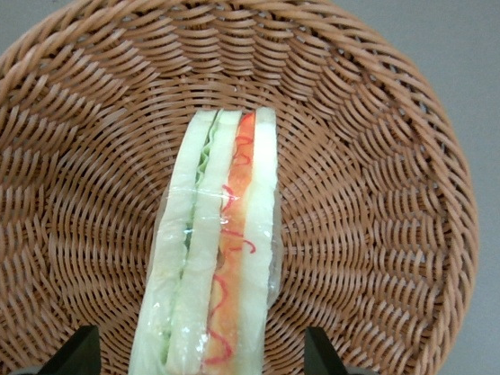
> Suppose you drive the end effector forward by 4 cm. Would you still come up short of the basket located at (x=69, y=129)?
Yes.
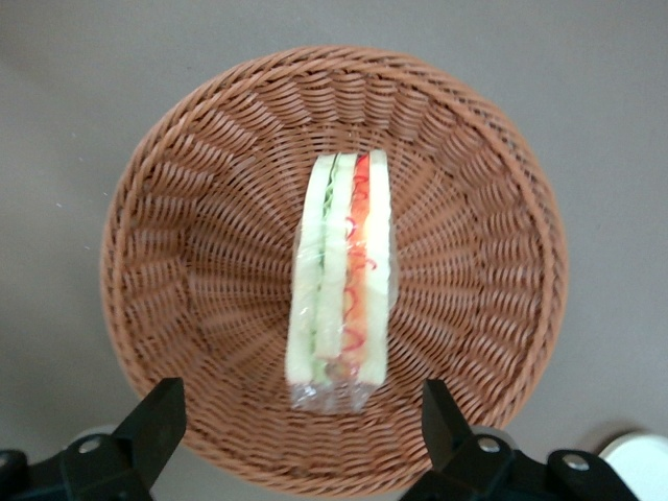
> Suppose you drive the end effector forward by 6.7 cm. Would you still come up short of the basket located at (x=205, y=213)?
Yes.
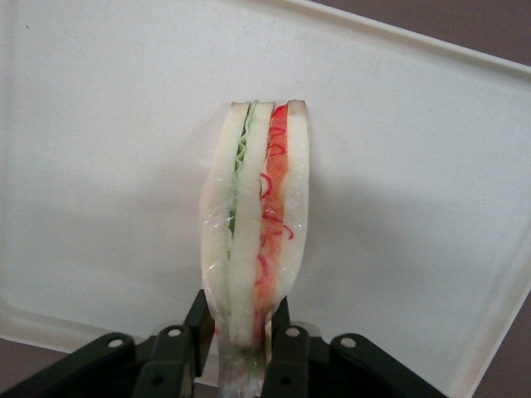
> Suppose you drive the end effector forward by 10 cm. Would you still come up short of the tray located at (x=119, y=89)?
No.
